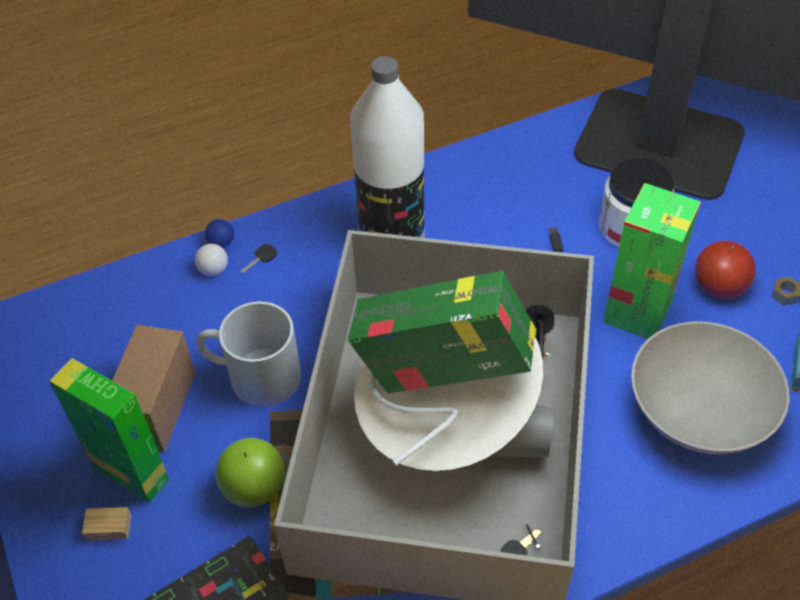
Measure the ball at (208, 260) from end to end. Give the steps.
True span ≈ 4.1 cm
Opposite edges: (195, 260), (227, 260)
Span in the image = 227 − 195 = 32 px
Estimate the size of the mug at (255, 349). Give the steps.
True span ≈ 12.4 cm
Opposite edges: (230, 313), (288, 397)
Span in the image = √((288 − 230)² + (397 − 313)²) = 102 px
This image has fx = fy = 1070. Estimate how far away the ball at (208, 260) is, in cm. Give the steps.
Distance from the camera = focal length × true span / span in the image = 1070 × 4.1 / 32 = 137.1 cm
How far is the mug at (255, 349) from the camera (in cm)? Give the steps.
Distance from the camera = focal length × true span / span in the image = 1070 × 12.4 / 102 = 130.1 cm
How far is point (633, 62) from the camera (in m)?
2.92
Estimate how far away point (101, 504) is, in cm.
122.8
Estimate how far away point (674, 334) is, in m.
1.30
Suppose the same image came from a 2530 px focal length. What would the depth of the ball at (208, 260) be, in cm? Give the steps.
Distance from the camera = focal length × true span / span in the image = 2530 × 4.1 / 32 = 324.2 cm
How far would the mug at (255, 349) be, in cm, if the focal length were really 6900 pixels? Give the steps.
Distance from the camera = focal length × true span / span in the image = 6900 × 12.4 / 102 = 838.8 cm
